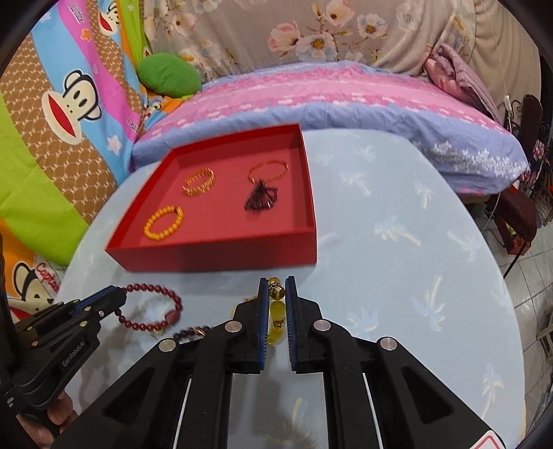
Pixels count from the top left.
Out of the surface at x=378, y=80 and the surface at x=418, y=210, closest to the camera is the surface at x=418, y=210.
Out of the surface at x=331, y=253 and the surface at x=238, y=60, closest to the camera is the surface at x=331, y=253.
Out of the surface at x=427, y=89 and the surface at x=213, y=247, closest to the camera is the surface at x=213, y=247.
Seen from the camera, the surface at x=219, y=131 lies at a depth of 44.8 cm.
